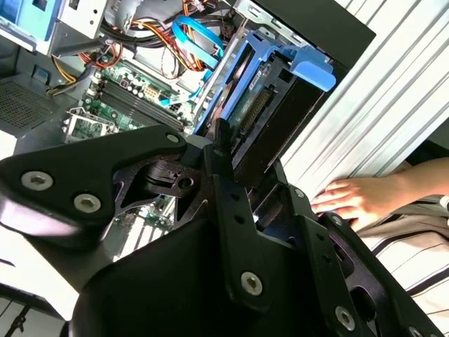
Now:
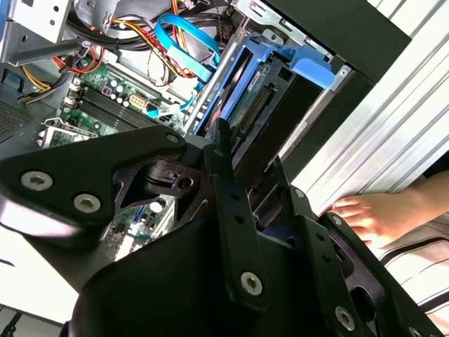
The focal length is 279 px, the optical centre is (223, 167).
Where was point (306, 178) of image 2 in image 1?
[300, 164]
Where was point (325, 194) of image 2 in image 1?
[318, 179]
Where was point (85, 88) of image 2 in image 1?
[105, 81]
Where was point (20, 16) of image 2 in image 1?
[66, 17]
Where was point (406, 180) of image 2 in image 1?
[391, 165]
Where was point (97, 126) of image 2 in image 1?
[114, 115]
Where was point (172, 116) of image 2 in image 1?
[181, 105]
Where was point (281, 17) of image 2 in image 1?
[273, 17]
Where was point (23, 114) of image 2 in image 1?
[51, 103]
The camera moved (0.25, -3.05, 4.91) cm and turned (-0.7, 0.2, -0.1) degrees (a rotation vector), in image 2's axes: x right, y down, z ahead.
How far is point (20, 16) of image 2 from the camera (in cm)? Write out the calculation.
Same point in image 1: (66, 17)
Lens distortion: small
With the camera's turn undone = (66, 17) rotated by (0.7, -0.2, 0.1) degrees = (64, 12)
Disparity in x = 64 − 20 = 44 px
Pixels from centre = 64 − 223 = -159 px
Depth = (focal length × move right − pixels from centre × move ahead) / disparity = (279 × 0.25 − (-159) × 4.91) / 44 = (69.75 − (-780.69)) / 44 = 850.44 / 44 = 19.3 cm
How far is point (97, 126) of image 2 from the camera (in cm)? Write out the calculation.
Same point in image 1: (114, 115)
Lens distortion: small
With the camera's turn undone = (114, 115) rotated by (0.7, -0.2, 0.1) degrees = (113, 111)
Disparity in x = 113 − 97 = 16 px
Pixels from centre = 113 − 223 = -110 px
Depth = (focal length × move right − pixels from centre × move ahead) / disparity = (279 × 0.25 − (-110) × 4.91) / 16 = (69.75 − (-540.1)) / 16 = 609.85 / 16 = 38.1 cm
